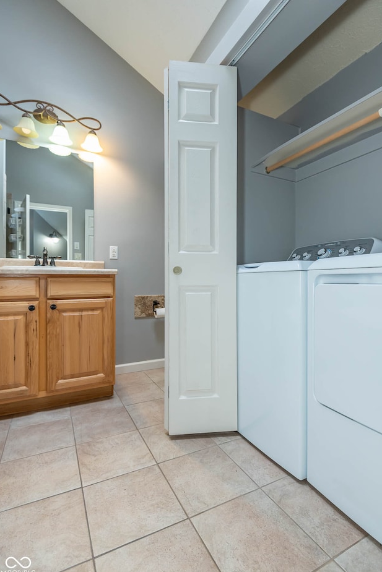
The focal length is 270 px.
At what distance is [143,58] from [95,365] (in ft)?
8.33

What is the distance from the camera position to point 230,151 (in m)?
1.44

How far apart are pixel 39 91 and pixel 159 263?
1.62m

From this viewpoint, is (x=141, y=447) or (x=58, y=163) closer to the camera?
(x=141, y=447)

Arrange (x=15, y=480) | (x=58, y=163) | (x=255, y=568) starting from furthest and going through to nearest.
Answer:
(x=58, y=163) → (x=15, y=480) → (x=255, y=568)

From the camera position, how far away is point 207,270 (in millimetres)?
1422

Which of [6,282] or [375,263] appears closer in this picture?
[375,263]

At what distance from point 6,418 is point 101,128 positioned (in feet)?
7.56

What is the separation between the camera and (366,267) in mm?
855

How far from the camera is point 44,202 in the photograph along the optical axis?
210cm

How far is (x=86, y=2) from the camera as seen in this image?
80.4 inches

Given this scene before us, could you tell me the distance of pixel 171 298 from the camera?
1393 mm

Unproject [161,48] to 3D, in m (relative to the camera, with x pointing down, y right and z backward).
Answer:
(-1.90, -0.23, -2.12)

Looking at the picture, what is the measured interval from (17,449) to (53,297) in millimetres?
839

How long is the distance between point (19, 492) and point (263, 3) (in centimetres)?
227

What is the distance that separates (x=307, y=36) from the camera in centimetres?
125

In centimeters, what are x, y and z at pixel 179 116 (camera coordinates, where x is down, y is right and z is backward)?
(-88, -6, -139)

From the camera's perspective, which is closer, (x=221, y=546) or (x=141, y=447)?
(x=221, y=546)

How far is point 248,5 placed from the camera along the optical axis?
1.24 m

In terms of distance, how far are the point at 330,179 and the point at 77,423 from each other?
2233 mm

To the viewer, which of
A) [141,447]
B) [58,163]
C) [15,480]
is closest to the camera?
[15,480]

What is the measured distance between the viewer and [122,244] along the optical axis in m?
2.38

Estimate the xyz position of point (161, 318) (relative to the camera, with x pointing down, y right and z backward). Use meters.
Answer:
(0.31, -0.28, -2.54)
